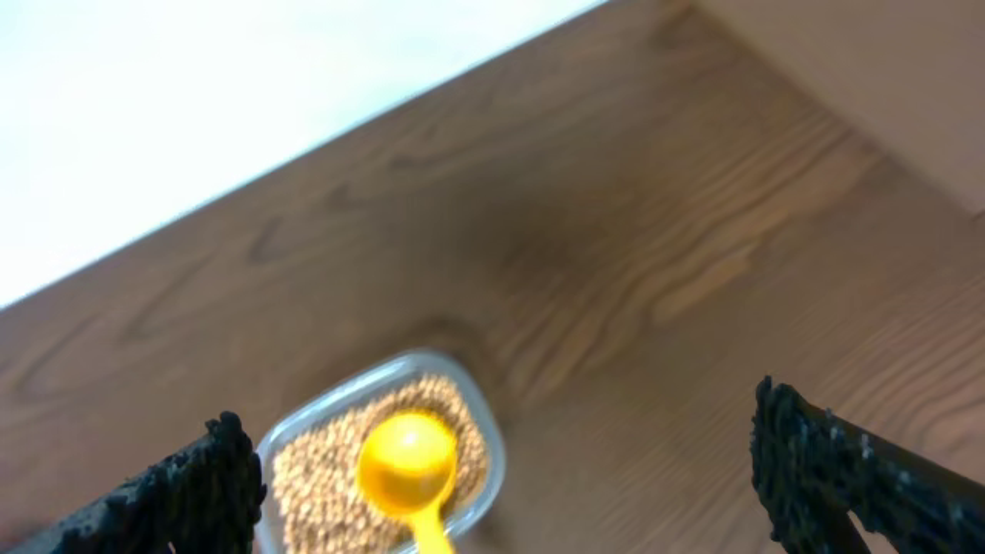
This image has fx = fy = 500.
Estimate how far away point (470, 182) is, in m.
0.504
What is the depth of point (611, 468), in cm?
36.8
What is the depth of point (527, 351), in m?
0.417
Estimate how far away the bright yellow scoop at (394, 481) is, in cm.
33.2
